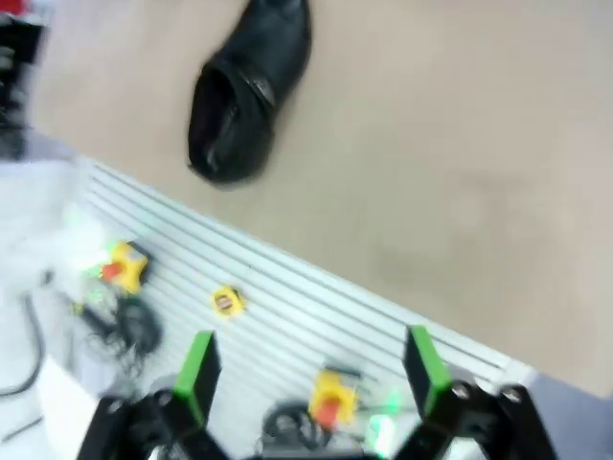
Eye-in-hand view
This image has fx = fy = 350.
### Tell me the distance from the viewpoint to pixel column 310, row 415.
60.4 centimeters

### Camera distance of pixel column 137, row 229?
68.3 centimeters

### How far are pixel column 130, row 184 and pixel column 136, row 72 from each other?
28.2 centimeters

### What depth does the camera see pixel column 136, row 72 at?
45.1 centimeters

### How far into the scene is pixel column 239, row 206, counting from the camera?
43.9 centimeters

